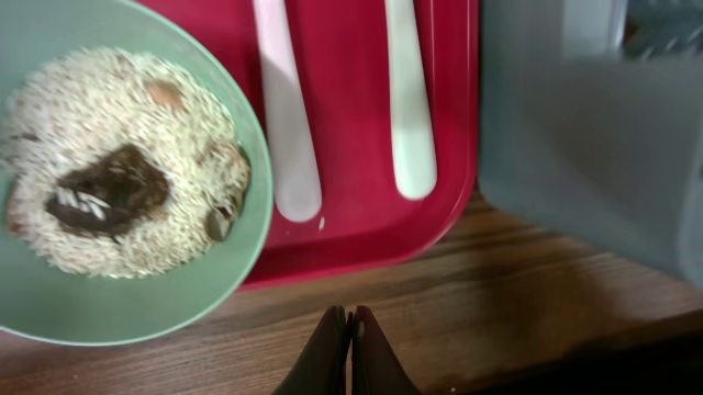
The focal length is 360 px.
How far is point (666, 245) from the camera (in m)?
0.104
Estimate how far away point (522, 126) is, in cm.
15.1
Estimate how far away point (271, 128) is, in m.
0.158
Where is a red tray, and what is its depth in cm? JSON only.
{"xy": [379, 228], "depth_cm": 18.8}
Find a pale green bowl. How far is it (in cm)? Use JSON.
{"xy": [67, 308], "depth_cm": 13.6}
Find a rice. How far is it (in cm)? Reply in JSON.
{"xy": [84, 109], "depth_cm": 14.1}
